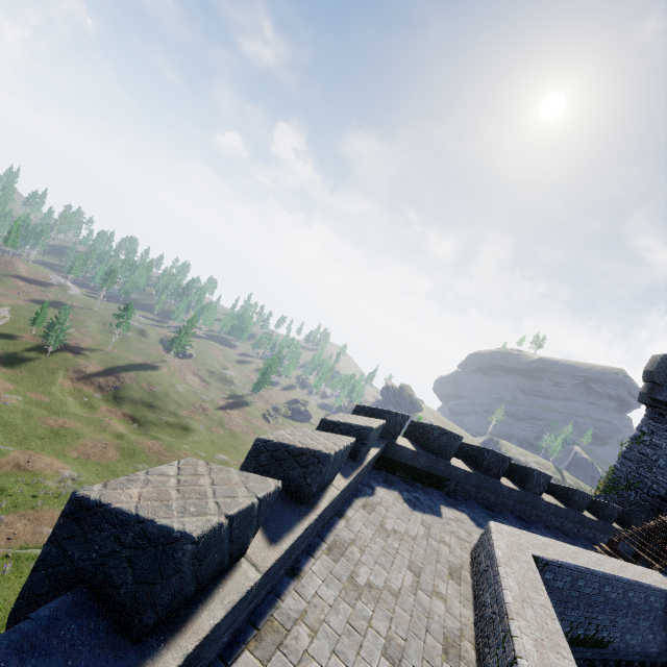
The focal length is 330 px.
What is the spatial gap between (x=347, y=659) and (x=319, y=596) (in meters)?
0.86

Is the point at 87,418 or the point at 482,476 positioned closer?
the point at 482,476

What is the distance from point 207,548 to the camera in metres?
2.67

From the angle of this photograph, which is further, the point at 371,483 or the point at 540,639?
the point at 371,483

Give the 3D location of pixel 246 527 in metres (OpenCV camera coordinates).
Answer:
(-0.84, 1.89, 3.23)

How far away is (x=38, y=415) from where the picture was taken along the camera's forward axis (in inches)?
1804

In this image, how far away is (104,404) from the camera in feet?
199

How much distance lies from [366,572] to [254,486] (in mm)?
4087

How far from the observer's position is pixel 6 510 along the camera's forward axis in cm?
2695

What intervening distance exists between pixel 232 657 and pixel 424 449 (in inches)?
369

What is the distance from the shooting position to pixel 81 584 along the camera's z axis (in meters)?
2.64

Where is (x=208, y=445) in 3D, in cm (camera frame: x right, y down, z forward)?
(-2229, 2005, 5969)

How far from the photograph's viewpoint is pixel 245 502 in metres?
2.99

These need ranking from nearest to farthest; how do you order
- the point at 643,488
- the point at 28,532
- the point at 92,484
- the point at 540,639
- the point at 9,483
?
the point at 540,639
the point at 643,488
the point at 28,532
the point at 9,483
the point at 92,484

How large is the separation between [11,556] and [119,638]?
86.4ft

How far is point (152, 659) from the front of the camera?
2391mm

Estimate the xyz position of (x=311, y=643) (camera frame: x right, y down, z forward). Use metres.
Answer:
(-0.29, 3.97, 4.27)

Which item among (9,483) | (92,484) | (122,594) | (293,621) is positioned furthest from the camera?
(92,484)

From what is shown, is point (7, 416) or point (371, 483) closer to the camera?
point (371, 483)

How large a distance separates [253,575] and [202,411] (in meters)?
74.2

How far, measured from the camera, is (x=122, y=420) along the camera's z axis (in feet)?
194

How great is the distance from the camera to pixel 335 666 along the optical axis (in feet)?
13.6

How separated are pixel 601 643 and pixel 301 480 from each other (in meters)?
12.8
